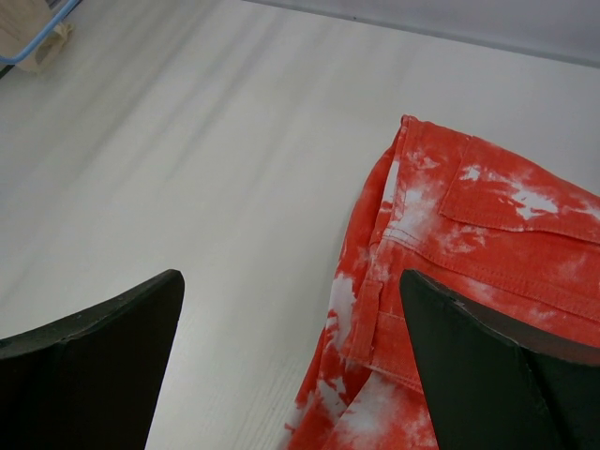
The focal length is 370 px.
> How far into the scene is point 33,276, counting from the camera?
47.9 centimeters from the camera.
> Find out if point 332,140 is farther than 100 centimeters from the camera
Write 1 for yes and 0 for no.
0
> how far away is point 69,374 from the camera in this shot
7.5 centimeters, roughly.
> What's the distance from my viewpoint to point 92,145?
56.8 centimeters from the camera.
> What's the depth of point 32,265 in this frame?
Depth: 48.5 centimeters.
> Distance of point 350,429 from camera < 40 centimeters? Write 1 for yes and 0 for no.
1
